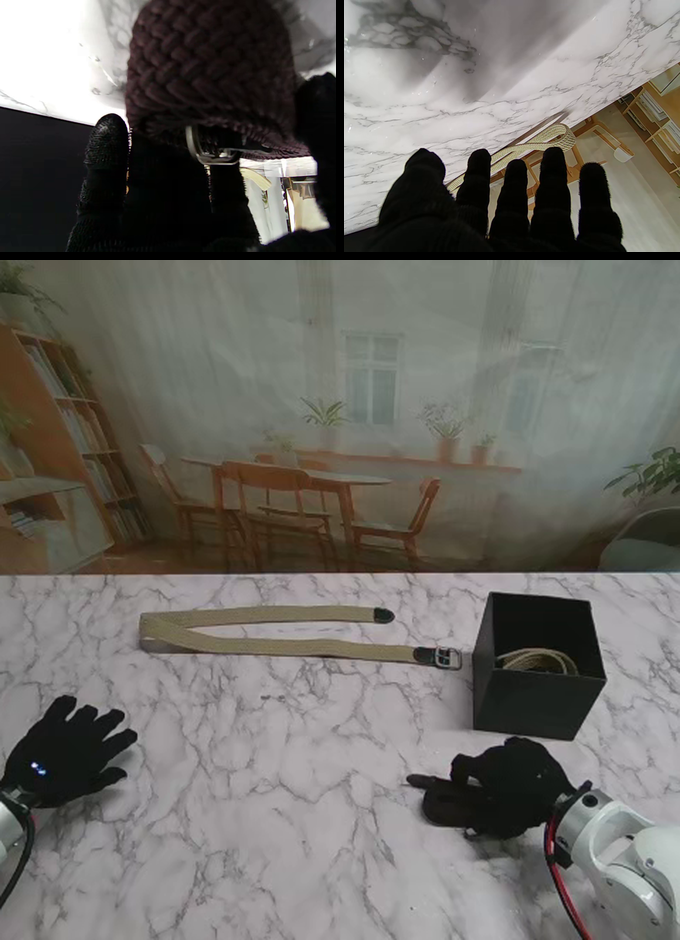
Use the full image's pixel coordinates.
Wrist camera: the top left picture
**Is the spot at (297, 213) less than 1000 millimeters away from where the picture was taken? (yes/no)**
no

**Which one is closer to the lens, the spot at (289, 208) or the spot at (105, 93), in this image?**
the spot at (105, 93)

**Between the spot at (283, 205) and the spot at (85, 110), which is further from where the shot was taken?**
the spot at (283, 205)

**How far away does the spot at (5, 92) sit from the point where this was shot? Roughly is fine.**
118 millimeters

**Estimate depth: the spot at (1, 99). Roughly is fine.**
127 millimeters

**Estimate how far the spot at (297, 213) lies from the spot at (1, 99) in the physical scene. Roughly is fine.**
2728 millimeters

